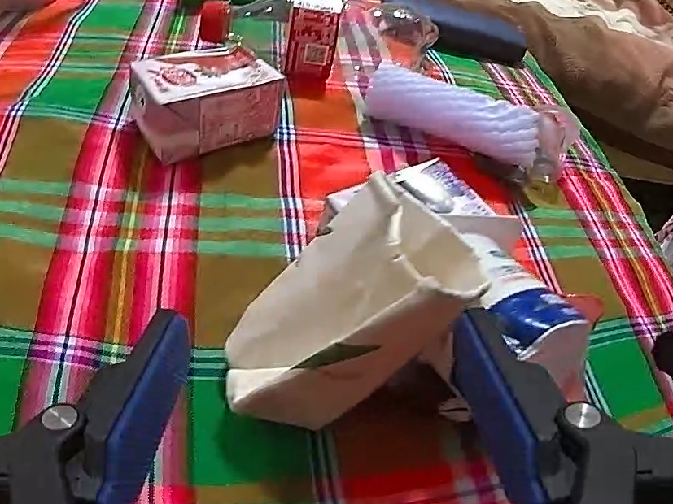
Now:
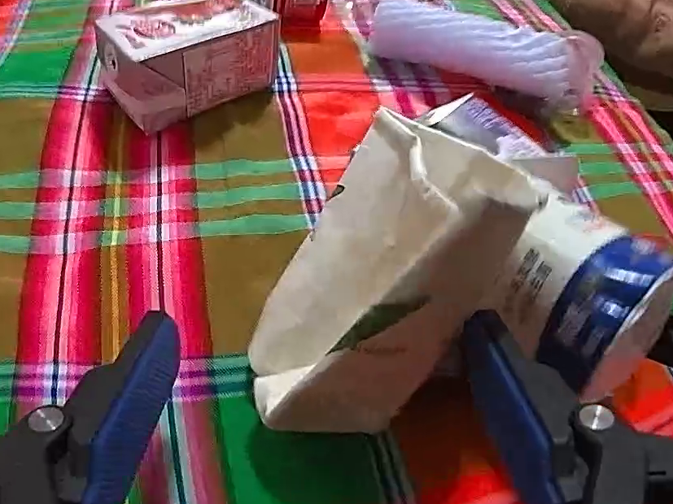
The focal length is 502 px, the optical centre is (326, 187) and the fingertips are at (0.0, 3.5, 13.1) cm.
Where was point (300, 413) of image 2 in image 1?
[262, 406]
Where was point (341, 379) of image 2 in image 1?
[300, 388]
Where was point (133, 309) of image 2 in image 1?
[136, 303]
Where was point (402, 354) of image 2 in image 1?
[353, 378]
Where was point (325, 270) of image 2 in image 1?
[299, 295]
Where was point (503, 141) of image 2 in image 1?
[458, 200]
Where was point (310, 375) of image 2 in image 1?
[276, 380]
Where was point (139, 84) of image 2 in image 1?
[161, 123]
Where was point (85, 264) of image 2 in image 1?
[101, 263]
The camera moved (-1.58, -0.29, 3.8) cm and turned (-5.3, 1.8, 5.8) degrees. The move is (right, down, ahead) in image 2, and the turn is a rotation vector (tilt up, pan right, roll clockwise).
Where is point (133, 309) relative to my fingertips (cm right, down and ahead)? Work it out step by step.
In image 1: (136, 303)
Lens distortion: too large to triangulate
Depth by eye ≈ 15.1 cm
Right of the camera ≈ -6.2 cm
Down from the camera ≈ 4.0 cm
Offset = (right, down, depth) − fingertips = (-6.2, 4.0, 15.1) − (0.0, 3.5, 13.1) = (-6.2, 0.5, 2.0) cm
Between the fingers? no
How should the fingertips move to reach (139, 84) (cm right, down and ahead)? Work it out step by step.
In image 1: (161, 123)
Lens distortion: too large to triangulate
Depth by eye ≈ 18.1 cm
Right of the camera ≈ -7.2 cm
Down from the camera ≈ -4.0 cm
Offset = (right, down, depth) − fingertips = (-7.2, -4.0, 18.1) − (0.0, 3.5, 13.1) = (-7.2, -7.5, 5.0) cm
Between the fingers? no
